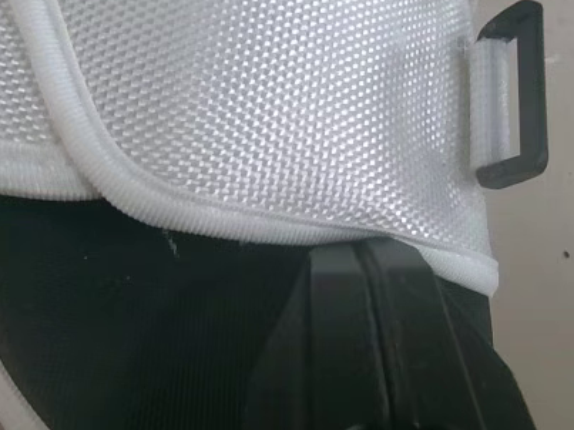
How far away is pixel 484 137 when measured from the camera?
4.50 inches

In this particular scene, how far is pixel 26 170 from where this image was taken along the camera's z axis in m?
0.088

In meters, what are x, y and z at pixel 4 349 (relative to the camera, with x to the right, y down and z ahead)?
(-0.044, 0.021, 0.087)

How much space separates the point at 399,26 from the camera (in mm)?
109

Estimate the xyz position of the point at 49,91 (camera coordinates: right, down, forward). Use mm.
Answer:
(-37, -19, 89)

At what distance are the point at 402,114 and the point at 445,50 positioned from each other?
0.025 meters

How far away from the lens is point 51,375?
8.4cm

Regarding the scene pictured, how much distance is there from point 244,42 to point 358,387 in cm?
6.0

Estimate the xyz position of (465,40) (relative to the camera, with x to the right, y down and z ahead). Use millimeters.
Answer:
(40, -39, 124)

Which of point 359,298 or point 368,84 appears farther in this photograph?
point 368,84

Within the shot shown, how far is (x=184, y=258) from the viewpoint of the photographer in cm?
9.0

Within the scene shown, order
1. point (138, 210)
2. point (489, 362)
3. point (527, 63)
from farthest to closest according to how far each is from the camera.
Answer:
point (527, 63), point (138, 210), point (489, 362)

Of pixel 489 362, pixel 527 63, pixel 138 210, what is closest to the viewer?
pixel 489 362

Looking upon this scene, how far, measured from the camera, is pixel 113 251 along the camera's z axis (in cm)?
9.0

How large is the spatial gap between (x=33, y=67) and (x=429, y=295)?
0.231ft

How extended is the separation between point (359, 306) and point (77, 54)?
0.199 ft

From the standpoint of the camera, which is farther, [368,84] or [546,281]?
[546,281]

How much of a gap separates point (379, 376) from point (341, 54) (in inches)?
2.38

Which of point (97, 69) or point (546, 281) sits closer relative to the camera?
point (97, 69)

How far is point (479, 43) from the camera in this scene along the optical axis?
0.122 meters

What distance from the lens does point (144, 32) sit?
92 mm

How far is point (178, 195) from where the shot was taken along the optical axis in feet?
0.276

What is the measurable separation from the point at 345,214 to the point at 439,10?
0.058 meters
